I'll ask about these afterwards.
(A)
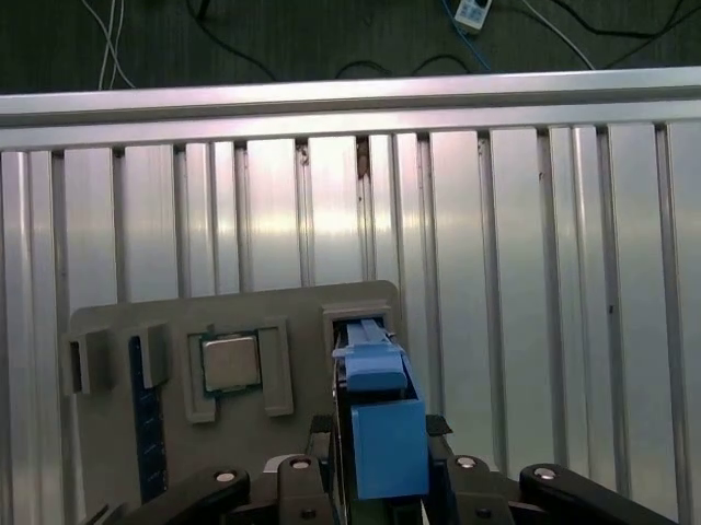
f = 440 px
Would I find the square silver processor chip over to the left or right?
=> Left
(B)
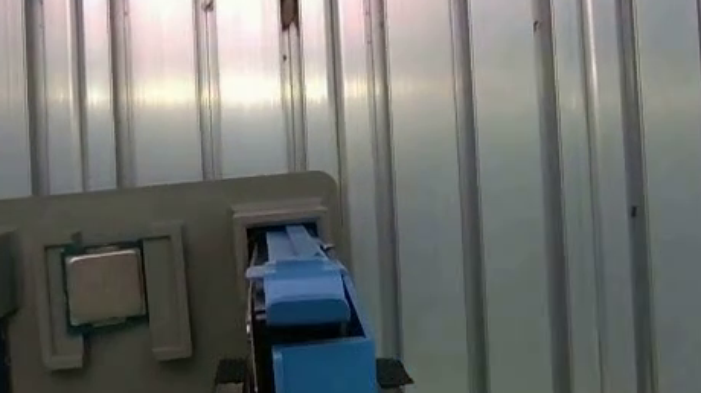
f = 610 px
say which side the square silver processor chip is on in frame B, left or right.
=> Left
